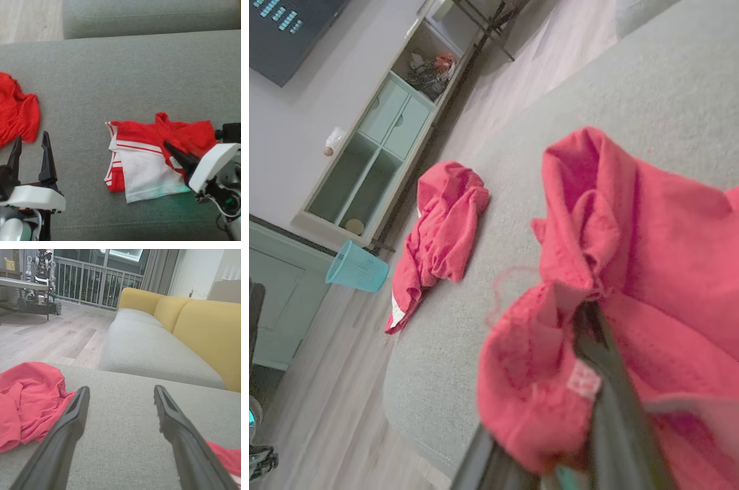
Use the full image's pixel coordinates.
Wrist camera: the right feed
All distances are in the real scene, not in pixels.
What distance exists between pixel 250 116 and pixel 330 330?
1.357 metres

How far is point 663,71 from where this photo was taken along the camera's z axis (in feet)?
0.855

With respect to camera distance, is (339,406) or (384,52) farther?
(384,52)

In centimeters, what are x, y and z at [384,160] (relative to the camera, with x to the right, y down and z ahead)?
(-67.0, -52.7, 232.7)

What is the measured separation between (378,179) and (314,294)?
107.7 cm

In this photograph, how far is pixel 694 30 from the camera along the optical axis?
25.5cm

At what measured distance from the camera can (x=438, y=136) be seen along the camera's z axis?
274.3 cm

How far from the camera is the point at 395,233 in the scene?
234.2cm

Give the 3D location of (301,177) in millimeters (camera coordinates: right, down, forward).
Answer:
(-1140, -395, 2291)

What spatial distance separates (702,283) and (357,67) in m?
2.854

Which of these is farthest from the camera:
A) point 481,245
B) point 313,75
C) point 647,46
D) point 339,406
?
point 313,75

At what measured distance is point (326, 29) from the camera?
2.379 metres

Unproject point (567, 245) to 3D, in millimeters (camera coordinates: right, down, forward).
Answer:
(22, 0, 101)

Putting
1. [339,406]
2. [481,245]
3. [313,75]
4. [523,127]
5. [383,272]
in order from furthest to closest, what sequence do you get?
1. [313,75]
2. [383,272]
3. [339,406]
4. [523,127]
5. [481,245]

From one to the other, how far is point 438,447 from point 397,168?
2.192 m

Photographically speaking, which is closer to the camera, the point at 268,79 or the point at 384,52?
the point at 268,79

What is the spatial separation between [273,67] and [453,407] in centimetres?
252.0

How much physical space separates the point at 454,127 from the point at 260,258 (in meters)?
1.599

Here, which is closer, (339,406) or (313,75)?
(339,406)

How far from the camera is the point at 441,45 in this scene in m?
2.510

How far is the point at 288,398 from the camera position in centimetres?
246.3

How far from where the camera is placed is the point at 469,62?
117.49 inches

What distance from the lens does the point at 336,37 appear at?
2.457 m
